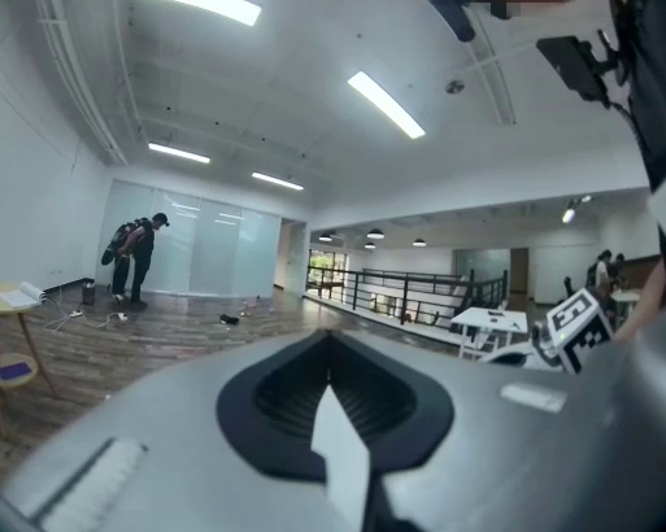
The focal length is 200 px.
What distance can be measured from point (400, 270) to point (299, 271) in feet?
8.82

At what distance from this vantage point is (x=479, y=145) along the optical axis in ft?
7.46

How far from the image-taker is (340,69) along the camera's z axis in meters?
1.77

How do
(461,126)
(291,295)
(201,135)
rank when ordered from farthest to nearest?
(291,295)
(201,135)
(461,126)

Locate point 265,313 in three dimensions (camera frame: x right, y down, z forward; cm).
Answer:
(-123.4, 89.4, 351.7)

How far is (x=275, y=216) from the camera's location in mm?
4877

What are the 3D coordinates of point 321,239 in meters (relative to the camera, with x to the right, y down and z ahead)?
(-0.321, -0.731, 5.371)

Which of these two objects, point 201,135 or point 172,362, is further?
point 201,135

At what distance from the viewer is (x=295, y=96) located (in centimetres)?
228.2

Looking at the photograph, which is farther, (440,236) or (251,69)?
(440,236)

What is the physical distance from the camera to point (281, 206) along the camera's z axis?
4922 mm

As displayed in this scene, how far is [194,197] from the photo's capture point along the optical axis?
3609 mm

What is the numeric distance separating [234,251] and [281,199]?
71.87 inches

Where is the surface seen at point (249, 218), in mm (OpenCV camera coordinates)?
(-2025, -1128, 4456)

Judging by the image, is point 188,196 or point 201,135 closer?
point 201,135

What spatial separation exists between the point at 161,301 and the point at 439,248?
5692 mm

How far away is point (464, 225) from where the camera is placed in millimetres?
4154

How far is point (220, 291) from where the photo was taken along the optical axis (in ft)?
13.55

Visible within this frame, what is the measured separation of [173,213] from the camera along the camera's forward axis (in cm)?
337.4

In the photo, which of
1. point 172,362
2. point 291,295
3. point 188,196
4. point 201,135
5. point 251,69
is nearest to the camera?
point 172,362

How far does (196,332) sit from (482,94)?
15.923ft

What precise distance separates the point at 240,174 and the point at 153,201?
6.832 ft

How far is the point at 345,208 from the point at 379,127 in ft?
6.64
